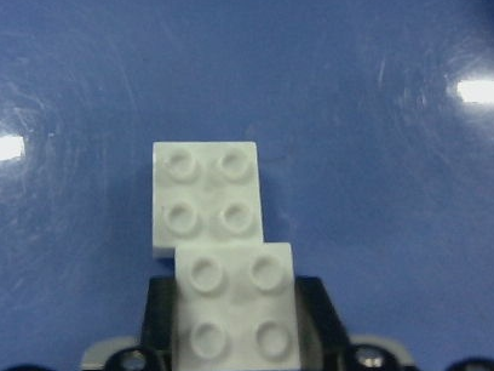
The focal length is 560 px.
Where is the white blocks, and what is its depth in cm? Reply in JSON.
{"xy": [222, 254], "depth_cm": 15.2}
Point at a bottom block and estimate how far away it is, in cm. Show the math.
Position in the image: (205, 195)
Edges: (153, 197), (259, 197)
Size in pixels = 259 - 153 = 106 px
Real size ~ 3.1 cm
Depth = focal length * real size / size in pixels = 560 * 3.1 / 106 = 16.4 cm
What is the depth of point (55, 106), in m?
0.195
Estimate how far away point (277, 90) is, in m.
0.203
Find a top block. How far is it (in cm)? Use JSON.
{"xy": [236, 307], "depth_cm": 14.7}
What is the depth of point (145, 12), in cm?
21.3
